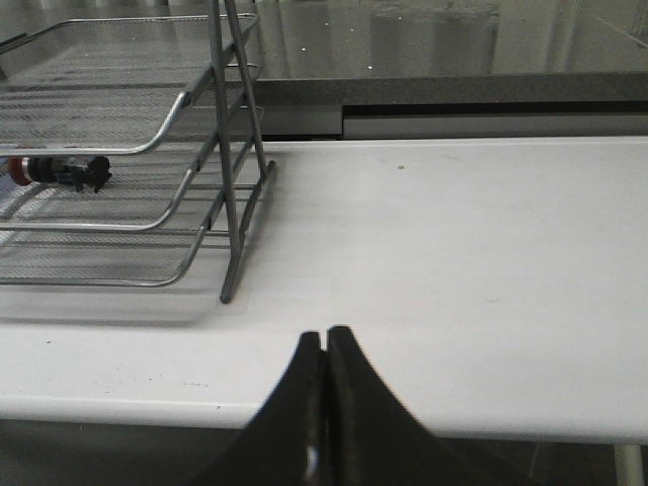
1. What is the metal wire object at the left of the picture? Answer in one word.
Rack
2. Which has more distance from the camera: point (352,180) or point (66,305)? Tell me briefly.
point (352,180)
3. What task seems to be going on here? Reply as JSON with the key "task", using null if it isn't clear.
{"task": null}
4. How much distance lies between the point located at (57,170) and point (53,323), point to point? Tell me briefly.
Estimated: 5.4 inches.
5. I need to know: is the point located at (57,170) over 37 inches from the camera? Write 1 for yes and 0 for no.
0
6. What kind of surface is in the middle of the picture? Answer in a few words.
A plain white tabletop
